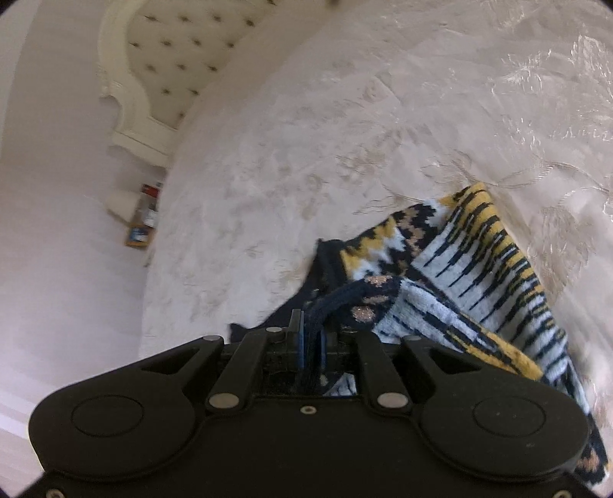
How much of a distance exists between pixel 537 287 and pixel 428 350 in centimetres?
9.9

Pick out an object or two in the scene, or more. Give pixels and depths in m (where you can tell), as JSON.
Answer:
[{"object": "cream bedspread", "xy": [345, 133]}, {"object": "small knitted sweater", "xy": [471, 268], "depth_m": 0.160}]

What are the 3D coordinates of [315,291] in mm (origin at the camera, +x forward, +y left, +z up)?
(248, -4, -32)

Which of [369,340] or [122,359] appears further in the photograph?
[122,359]

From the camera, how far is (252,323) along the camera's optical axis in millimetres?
301

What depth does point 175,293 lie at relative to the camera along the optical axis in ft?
1.889

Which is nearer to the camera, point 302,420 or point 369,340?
point 302,420

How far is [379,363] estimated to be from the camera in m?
0.073

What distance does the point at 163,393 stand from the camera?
5.4 cm

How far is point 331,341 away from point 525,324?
111mm

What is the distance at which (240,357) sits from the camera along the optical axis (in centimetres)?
7.7

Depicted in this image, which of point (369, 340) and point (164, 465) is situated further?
point (369, 340)

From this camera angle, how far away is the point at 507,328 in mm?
129

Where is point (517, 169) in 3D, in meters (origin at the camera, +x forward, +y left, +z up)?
(0.145, -0.137, 0.056)

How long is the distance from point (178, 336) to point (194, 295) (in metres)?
0.087

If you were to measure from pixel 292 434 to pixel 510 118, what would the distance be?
22.7 cm

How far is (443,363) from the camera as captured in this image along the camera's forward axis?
74 millimetres

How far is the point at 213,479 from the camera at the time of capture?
34 millimetres
